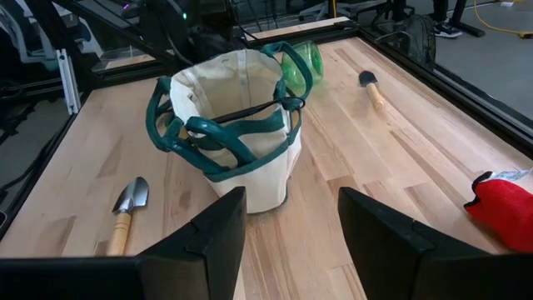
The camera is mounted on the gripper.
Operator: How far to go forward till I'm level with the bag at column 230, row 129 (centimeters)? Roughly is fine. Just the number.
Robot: 14
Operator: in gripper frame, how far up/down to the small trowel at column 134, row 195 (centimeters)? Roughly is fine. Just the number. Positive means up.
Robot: -14
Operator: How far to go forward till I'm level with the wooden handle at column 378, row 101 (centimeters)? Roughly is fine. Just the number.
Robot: 39
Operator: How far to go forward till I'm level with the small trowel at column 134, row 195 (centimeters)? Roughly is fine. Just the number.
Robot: 25
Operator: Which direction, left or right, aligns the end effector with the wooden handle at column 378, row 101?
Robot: right
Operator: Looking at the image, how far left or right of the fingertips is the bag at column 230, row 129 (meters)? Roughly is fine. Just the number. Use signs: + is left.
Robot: 0.05
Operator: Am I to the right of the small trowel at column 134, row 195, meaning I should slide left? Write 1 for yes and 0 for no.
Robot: 1
